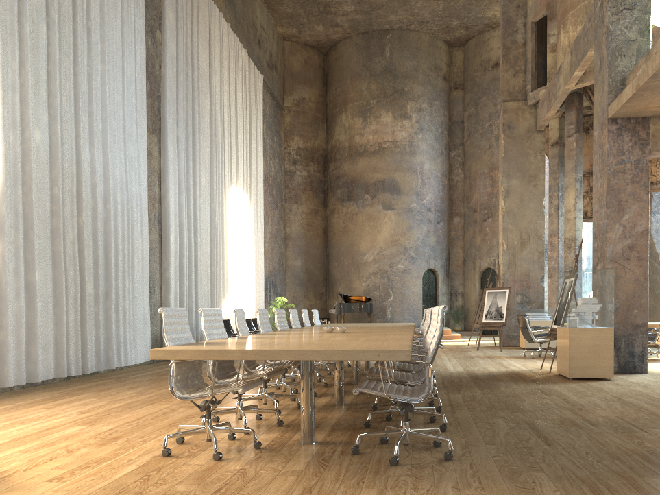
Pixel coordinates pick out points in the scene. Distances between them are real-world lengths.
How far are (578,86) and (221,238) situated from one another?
8.93m

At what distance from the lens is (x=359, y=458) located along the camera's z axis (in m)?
3.88

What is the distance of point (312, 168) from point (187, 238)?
40.6ft

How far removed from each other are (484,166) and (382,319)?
705 cm

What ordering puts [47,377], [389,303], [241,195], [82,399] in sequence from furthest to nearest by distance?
[389,303] > [241,195] > [47,377] > [82,399]

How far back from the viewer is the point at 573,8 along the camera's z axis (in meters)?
13.7

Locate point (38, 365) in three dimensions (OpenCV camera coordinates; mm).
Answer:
(-3819, 1531, 7741)

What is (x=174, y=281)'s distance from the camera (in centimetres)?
1249

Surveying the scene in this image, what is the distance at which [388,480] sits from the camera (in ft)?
11.0

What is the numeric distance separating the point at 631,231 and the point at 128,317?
828 centimetres

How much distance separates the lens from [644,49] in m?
9.49

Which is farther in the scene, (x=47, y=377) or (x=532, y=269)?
(x=532, y=269)

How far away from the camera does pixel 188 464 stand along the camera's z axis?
3.75 m

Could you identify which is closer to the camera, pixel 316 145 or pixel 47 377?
pixel 47 377

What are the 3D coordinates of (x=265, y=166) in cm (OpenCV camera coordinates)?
(-221, -274, 2126)

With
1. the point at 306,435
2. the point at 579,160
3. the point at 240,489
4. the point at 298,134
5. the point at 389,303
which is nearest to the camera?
the point at 240,489

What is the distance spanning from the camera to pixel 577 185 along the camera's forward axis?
15313 millimetres

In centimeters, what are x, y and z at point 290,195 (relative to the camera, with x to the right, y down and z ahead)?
(-157, -200, 2427)

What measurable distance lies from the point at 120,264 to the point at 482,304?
28.4 ft

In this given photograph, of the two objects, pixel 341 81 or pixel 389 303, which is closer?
pixel 389 303

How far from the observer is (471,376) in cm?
877

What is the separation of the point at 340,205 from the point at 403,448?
20.4m

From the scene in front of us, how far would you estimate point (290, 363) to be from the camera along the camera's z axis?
5890 mm
